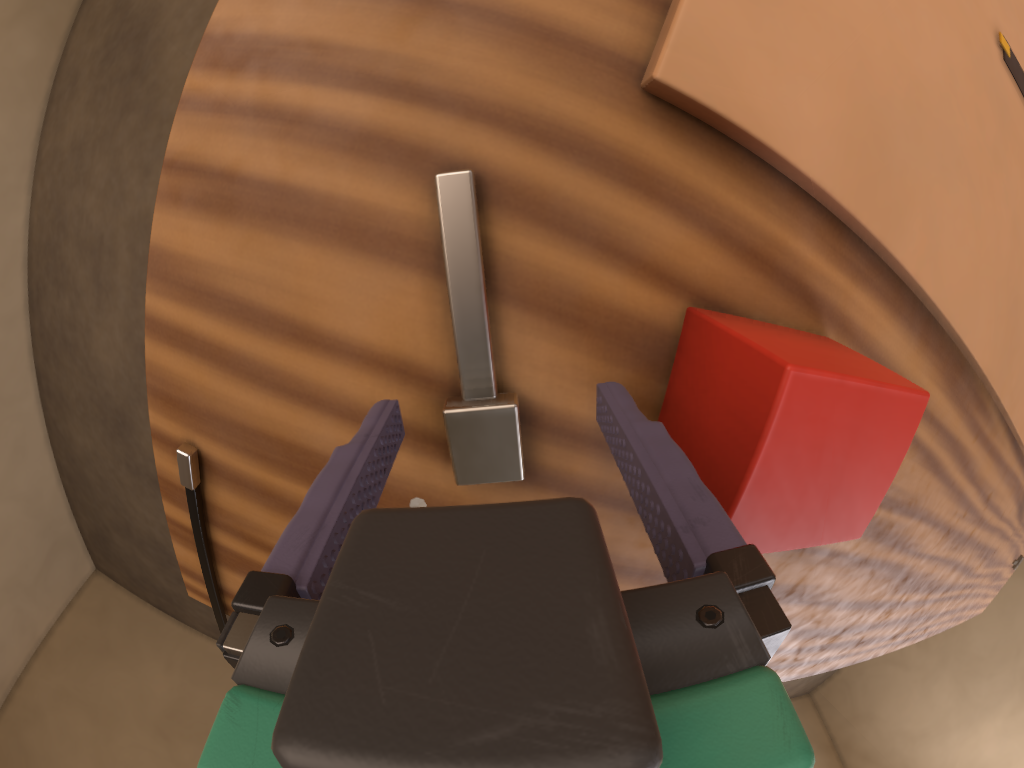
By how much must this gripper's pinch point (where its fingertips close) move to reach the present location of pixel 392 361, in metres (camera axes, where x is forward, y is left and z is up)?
(0.016, 0.050, 0.021)

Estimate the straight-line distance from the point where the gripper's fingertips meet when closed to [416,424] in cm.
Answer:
5.1

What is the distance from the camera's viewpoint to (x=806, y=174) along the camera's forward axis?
0.447 feet

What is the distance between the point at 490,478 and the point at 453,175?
5.35 inches

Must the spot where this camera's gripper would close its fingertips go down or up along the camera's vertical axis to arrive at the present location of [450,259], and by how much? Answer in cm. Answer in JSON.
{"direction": "up", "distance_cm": 6.1}

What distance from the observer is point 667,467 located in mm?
104

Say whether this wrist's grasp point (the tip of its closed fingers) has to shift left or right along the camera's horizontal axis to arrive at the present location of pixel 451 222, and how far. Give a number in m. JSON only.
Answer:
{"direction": "left", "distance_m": 0.018}

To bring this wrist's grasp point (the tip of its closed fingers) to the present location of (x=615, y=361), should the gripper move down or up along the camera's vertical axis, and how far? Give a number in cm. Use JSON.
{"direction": "up", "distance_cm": 2.1}

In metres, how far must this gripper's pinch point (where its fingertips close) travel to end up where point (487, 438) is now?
0.022

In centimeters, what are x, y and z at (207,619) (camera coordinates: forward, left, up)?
(141.9, 152.3, -117.8)

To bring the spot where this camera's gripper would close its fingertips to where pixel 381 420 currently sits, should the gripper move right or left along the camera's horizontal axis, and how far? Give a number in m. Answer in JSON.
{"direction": "left", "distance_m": 0.043}

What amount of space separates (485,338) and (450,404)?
3.5 cm

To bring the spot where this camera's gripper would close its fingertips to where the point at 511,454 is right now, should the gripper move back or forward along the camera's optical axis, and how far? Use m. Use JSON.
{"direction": "forward", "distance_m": 0.020}

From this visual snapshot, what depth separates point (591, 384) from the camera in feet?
0.630

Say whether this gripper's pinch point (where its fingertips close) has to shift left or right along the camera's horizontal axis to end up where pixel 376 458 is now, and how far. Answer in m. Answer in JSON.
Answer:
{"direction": "left", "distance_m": 0.040}

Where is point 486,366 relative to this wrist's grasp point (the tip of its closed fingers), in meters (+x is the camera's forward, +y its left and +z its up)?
(0.009, 0.005, 0.018)

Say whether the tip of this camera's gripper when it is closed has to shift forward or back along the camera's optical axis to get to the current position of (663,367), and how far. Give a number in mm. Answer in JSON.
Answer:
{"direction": "forward", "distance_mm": 21}

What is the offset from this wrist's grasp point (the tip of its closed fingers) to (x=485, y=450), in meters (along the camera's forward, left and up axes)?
(0.018, 0.007, -0.020)

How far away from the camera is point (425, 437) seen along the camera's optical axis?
0.658 ft
